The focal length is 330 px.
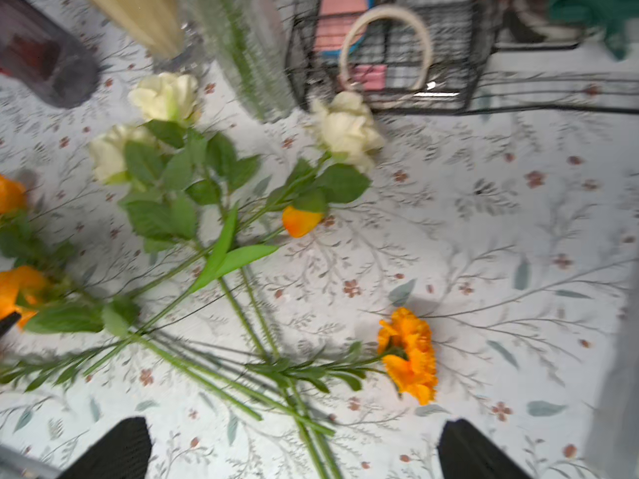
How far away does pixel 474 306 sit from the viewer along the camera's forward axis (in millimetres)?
330

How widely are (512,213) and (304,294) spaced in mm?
223

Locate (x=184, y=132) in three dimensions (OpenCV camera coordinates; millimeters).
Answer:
(-178, -130, 424)

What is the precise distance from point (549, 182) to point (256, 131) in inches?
12.72

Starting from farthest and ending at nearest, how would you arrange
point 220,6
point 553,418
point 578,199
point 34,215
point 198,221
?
point 34,215
point 198,221
point 578,199
point 553,418
point 220,6

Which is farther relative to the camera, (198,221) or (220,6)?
(198,221)

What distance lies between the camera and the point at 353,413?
1.062 ft

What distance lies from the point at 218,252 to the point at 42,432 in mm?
298

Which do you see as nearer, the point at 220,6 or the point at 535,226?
the point at 220,6

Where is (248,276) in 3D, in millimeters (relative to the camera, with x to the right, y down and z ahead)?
(-84, 40, 374)

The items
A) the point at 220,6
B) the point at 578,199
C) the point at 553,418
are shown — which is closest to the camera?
the point at 220,6

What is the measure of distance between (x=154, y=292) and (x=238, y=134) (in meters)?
0.21

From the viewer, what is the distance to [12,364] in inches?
15.53

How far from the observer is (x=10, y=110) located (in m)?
0.51

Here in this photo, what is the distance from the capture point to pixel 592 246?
32.5 centimetres

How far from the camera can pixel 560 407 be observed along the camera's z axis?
298 millimetres

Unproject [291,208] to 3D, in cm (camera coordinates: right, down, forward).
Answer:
(-3.1, -3.0, 34.4)

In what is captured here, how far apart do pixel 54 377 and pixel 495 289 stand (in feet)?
1.67

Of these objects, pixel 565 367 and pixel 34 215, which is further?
pixel 34 215

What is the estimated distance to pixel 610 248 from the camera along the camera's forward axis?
1.057 feet

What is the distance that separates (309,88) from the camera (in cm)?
41.2

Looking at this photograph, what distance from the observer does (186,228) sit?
380 mm

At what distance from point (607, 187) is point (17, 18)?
665 millimetres
